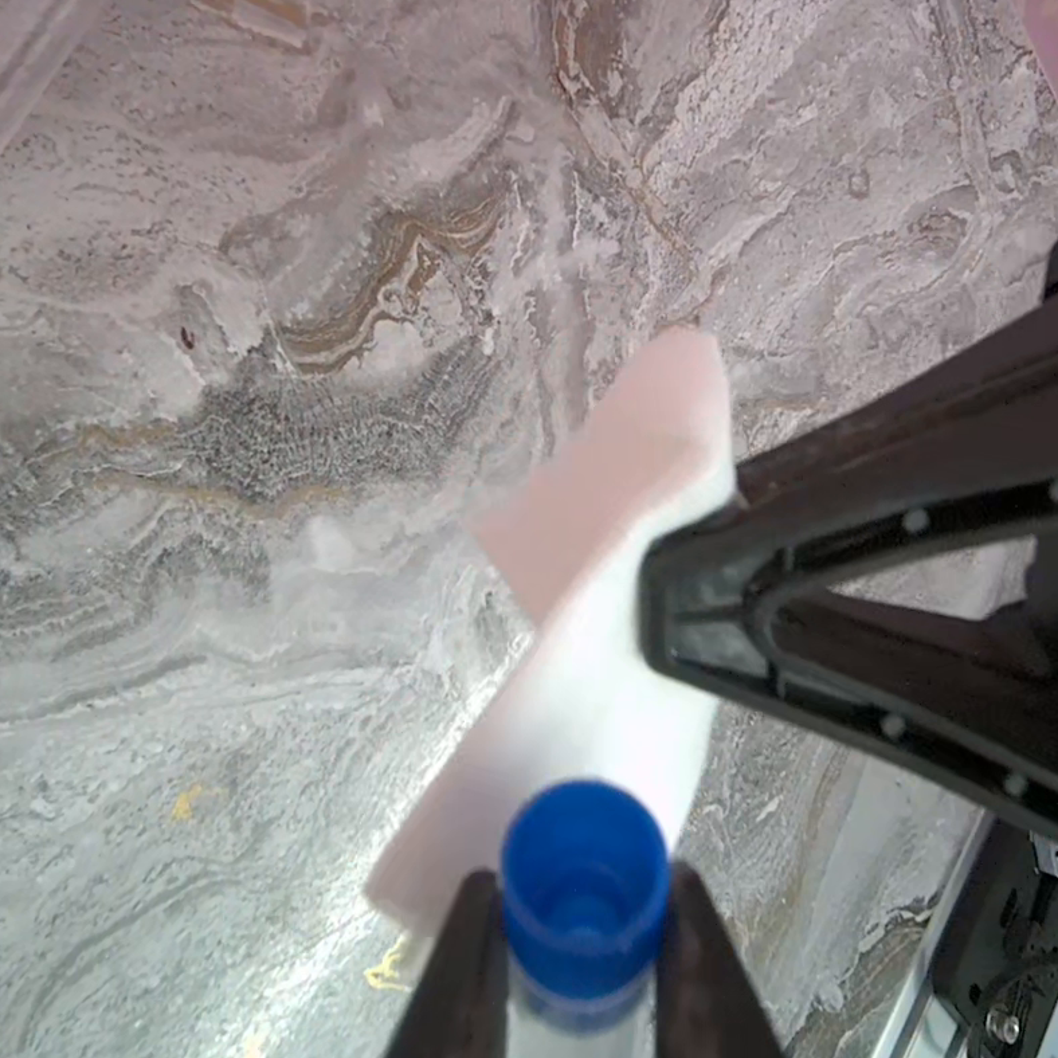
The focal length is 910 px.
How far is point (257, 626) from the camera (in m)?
0.233
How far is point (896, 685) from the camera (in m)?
0.109
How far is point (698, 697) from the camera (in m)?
0.117
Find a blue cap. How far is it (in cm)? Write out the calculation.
Position in the image: (580, 843)
Edges: (504, 890), (666, 890)
Size in pixels = 666 - 504 = 162 px
Physical size ≈ 1.5 cm
Distance = focal length * physical size / size in pixels = 910 * 1.5 / 162 = 8.4 cm
